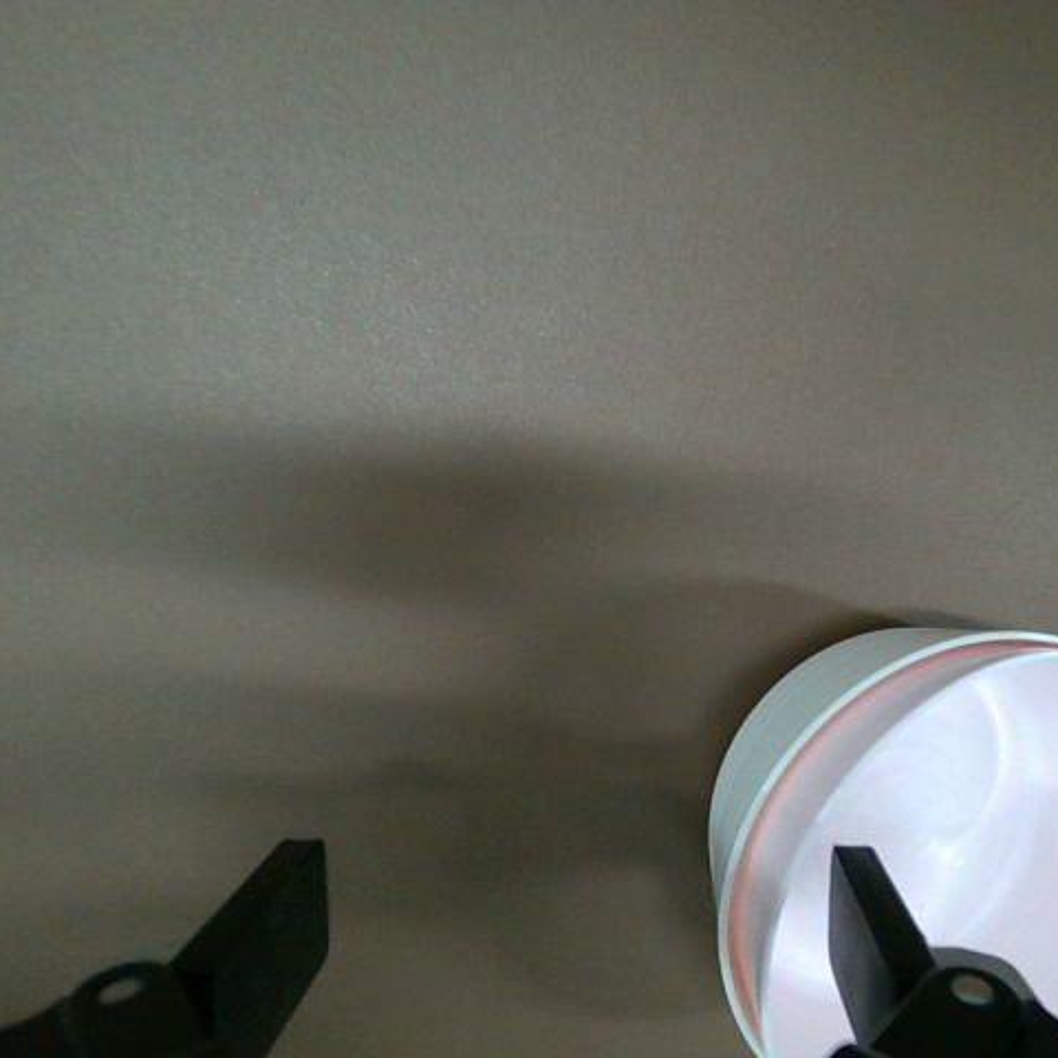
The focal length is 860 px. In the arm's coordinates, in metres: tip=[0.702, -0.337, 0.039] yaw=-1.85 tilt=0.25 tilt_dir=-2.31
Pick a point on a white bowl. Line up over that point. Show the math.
White bowl: pixel (1028, 781)
Spot straight below the gripper: (550, 758)
Error right in the image ≈ 0.124 m
Error up in the image ≈ -0.015 m
Image right, in the arm's axes = (cos(yaw), sin(yaw)) = (cos(-1.85), sin(-1.85)) = (-0.276, -0.961)
Image up, in the arm's axes = (-sin(yaw), cos(yaw)) = (0.961, -0.276)
Move = error right × image right + error up × image up = 0.124 × (-0.276, -0.961) + (-0.015) × (0.961, -0.276) = (-0.049, -0.115) m
Target = tip + move = (0.702, -0.337) + (-0.049, -0.115) = (0.653, -0.452) m
Length of the move = √((-0.049)² + (-0.115)²) = 0.125 m
Lined up before moving (within 0.02 m)? 0.125 ≥ 0.02, so no
